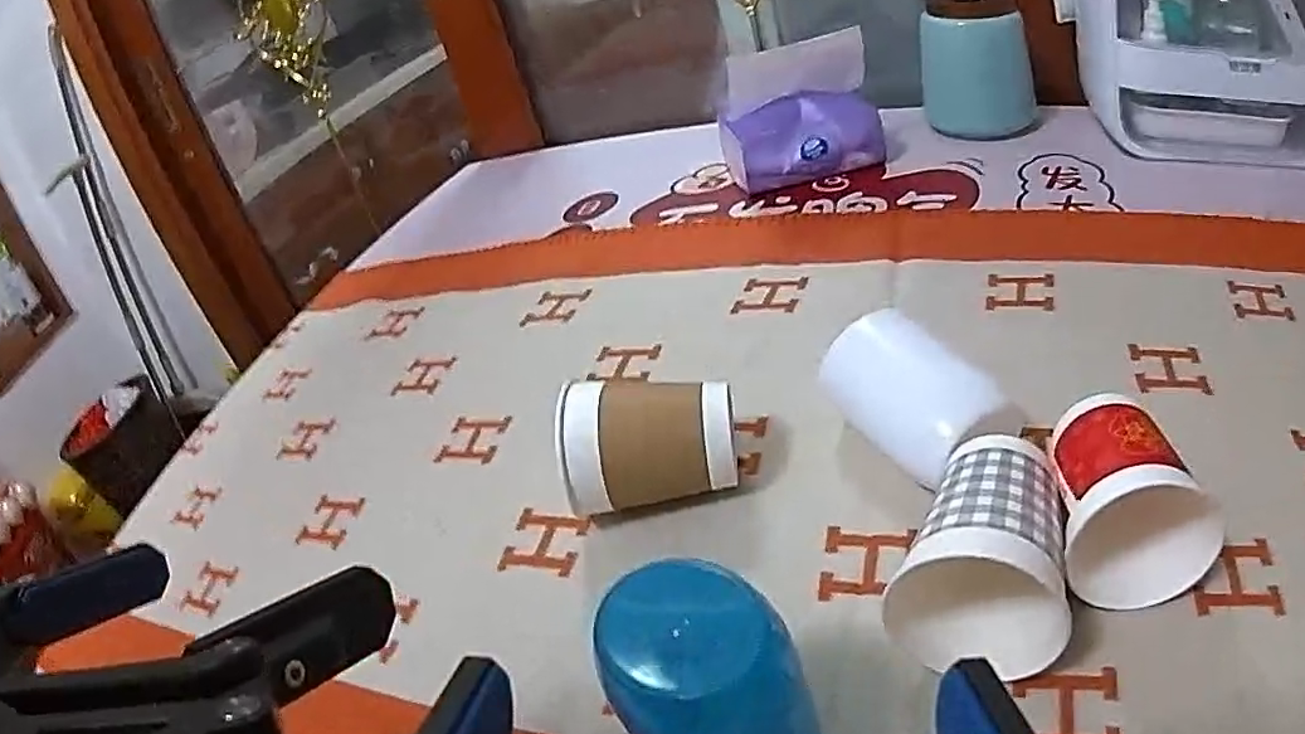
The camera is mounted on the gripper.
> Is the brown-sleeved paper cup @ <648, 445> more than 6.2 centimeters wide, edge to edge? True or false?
true
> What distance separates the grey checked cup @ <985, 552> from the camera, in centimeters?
I'd estimate 25.6 centimeters.
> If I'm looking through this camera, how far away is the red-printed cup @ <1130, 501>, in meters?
Somewhere near 0.288 meters.
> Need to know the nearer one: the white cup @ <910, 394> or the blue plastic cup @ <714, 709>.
The blue plastic cup is nearer the lens.
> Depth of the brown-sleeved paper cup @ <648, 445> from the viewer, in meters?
Around 0.370 meters.
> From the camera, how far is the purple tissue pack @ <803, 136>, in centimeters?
Around 63.1 centimeters.
